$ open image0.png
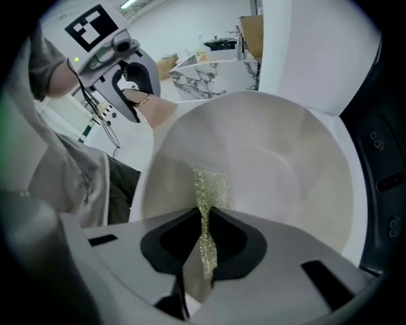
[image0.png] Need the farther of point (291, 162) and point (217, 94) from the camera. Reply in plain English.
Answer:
Point (217, 94), I'd say.
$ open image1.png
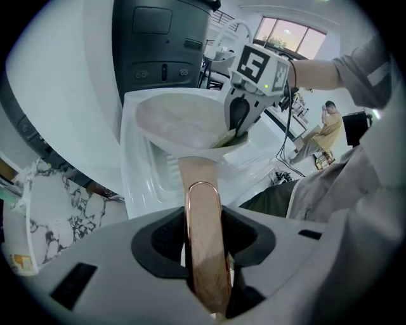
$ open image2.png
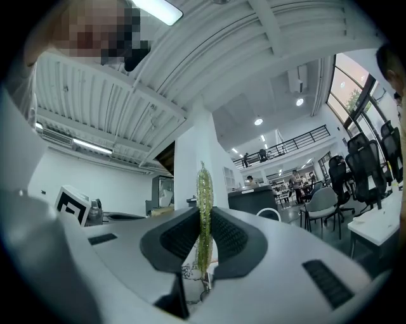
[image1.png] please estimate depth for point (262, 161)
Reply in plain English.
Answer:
Roughly 28.5 centimetres.
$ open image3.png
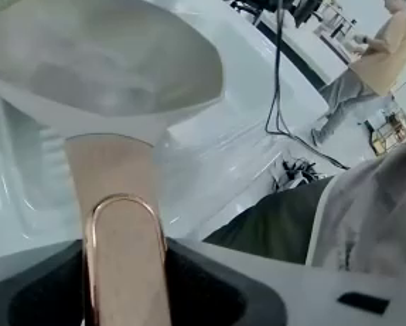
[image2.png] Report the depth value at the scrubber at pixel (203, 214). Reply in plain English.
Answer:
Depth: 10.0 centimetres.
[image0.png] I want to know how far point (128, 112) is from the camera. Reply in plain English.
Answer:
That's 12.2 centimetres.
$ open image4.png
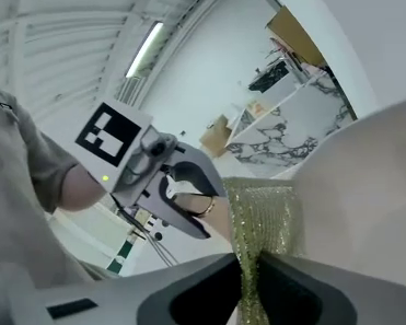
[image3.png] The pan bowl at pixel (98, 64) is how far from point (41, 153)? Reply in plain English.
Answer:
I get 19.3 centimetres.
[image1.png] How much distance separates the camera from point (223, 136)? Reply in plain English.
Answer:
Point (223, 136) sits about 22.0 centimetres away.
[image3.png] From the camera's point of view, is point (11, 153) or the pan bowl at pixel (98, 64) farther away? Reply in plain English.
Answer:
The pan bowl at pixel (98, 64) lies farther out.
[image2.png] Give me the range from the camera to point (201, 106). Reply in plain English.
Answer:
Around 140.7 centimetres.
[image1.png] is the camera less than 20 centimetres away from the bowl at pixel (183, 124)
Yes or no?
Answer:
No
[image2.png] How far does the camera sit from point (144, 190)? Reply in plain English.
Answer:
I'd say 342.5 centimetres.
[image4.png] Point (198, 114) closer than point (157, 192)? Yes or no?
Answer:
No
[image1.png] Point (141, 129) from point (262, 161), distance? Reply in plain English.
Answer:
Around 34.0 centimetres.
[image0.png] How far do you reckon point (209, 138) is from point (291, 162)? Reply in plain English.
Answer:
17.5 centimetres or so.
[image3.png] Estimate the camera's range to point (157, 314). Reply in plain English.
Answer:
About 8.0 centimetres.
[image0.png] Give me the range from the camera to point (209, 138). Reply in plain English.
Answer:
Close to 15.3 centimetres.
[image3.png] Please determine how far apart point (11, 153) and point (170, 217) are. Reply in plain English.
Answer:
Around 15.4 centimetres, point to point.
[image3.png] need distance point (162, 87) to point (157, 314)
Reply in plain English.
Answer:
It comes to 27.8 centimetres.
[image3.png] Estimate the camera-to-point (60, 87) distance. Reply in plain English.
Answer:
Close to 22.5 centimetres.
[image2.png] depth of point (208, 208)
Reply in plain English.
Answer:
Approximately 10.2 centimetres.
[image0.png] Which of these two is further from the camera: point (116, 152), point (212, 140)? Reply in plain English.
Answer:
Point (116, 152), it's more distant.
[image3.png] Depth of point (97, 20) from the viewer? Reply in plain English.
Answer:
26.7 centimetres, roughly.
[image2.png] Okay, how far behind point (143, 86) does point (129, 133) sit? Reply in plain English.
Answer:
By about 95.7 centimetres.
